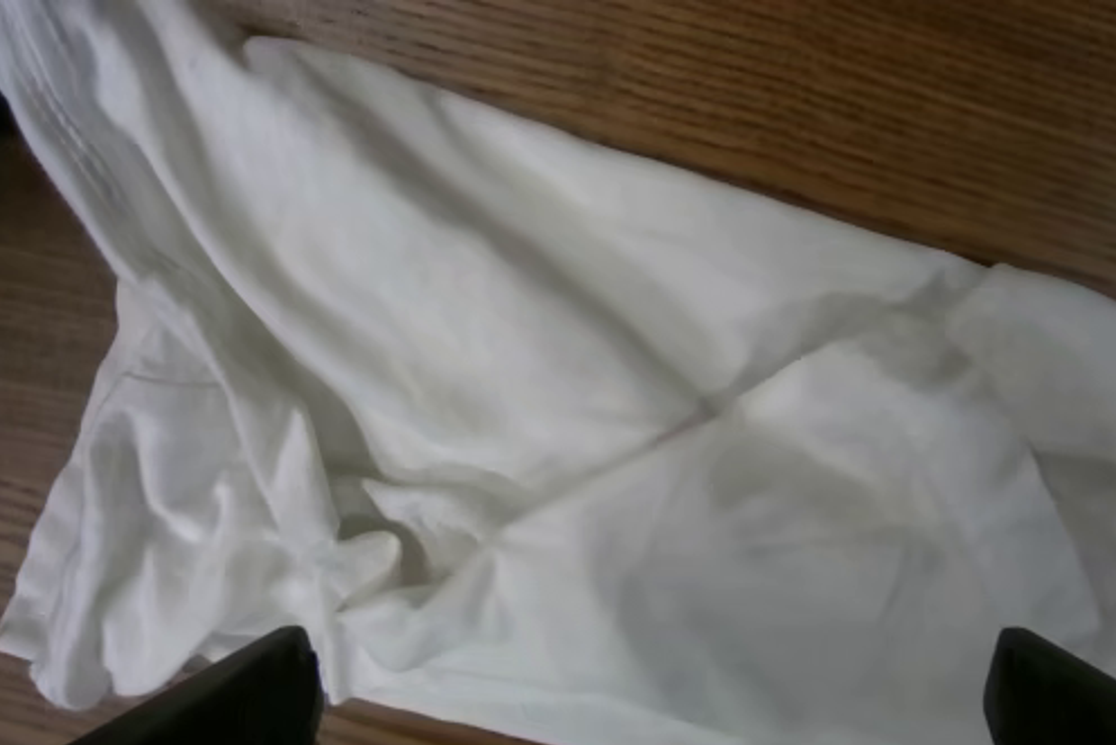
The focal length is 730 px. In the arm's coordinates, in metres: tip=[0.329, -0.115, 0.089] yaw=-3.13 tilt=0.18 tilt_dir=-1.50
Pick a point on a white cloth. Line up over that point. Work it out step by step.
White cloth: pixel (649, 453)
Going straight down, the gripper lands at: (658, 435)
Offset right in the image ≈ -0.003 m
Offset up in the image ≈ -0.005 m
Image right, in the arm's axes = (cos(yaw), sin(yaw)) = (cos(-3.13), sin(-3.13)) = (-1.000, -0.012)
Image up, in the arm's axes = (-sin(yaw), cos(yaw)) = (0.012, -1.000)
Move = offset right × image right + offset up × image up = -0.003 × (-1.000, -0.012) + (-0.005) × (0.012, -1.000) = (0.003, 0.005) m
New position = tip + move = (0.329, -0.115) + (0.003, 0.005) = (0.332, -0.110) m
Distance to move = √(0.003² + 0.005²) = 0.006 m
Lined up to begin with (within 0.02 m)? 0.006 < 0.02, so yes
